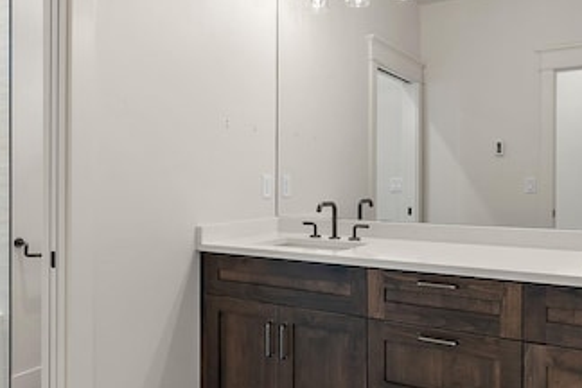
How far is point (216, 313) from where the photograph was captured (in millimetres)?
2219

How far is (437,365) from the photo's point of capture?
169 centimetres

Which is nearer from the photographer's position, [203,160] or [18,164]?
[203,160]

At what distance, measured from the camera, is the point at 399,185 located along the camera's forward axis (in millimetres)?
2469

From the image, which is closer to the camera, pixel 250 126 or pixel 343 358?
pixel 343 358

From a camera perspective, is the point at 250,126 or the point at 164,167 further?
the point at 250,126

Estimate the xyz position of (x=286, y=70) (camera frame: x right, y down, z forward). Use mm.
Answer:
(-18, -646, 2675)

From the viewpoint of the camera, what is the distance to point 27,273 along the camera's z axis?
9.46 feet

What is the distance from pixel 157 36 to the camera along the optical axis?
6.56 feet

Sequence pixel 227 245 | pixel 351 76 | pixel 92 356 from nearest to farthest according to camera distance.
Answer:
pixel 92 356 → pixel 227 245 → pixel 351 76

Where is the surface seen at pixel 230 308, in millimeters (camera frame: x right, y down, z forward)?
(-244, 471, 2177)

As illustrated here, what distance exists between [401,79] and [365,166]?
0.46m

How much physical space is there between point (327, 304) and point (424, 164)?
878 millimetres

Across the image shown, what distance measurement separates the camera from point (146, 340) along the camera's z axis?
2.01 metres

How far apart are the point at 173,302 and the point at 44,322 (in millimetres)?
500

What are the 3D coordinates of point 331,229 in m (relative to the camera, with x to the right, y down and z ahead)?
(0.21, 0.17, 2.60)

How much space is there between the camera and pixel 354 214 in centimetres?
258

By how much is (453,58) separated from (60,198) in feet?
5.65

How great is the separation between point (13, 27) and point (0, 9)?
15cm

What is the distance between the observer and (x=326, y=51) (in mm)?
2634

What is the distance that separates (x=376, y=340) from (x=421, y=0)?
1.55m

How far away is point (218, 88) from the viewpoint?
7.57 ft

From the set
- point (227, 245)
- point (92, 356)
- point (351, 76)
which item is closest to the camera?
point (92, 356)
